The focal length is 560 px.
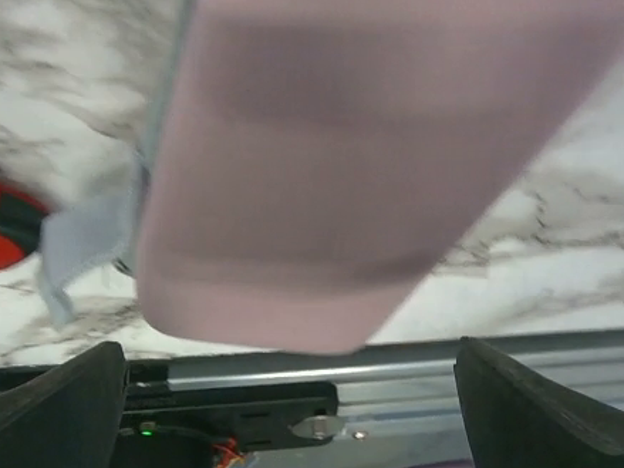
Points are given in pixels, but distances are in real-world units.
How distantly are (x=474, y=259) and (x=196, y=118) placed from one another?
151 millimetres

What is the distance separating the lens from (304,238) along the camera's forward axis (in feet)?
0.403

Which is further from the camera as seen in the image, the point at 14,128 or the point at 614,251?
the point at 614,251

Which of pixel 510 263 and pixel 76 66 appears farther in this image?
pixel 510 263

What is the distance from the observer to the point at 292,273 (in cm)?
13.1

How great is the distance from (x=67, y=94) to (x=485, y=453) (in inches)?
5.30

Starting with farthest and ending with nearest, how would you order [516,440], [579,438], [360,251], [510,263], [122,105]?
1. [510,263]
2. [122,105]
3. [360,251]
4. [516,440]
5. [579,438]

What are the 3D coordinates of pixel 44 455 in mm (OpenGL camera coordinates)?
(-49, -41, -99)

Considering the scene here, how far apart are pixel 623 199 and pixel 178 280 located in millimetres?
163

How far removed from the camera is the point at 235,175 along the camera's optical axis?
110 millimetres

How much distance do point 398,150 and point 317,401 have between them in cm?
21.5

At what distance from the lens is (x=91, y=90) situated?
0.482 ft

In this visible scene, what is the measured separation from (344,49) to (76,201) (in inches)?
4.55

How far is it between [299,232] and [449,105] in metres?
0.041

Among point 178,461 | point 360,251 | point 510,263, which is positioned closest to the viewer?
point 360,251

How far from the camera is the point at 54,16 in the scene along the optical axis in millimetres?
131

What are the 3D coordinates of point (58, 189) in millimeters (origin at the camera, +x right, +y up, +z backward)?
(-77, 13, -171)

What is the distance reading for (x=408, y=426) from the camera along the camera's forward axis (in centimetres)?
34.7

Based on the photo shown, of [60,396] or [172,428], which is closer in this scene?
[60,396]

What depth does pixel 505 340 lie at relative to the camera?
0.281 meters

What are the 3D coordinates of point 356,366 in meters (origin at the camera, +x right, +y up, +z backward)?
(0.023, -0.068, -0.283)

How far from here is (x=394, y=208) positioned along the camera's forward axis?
0.389ft

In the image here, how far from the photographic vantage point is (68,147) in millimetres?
159
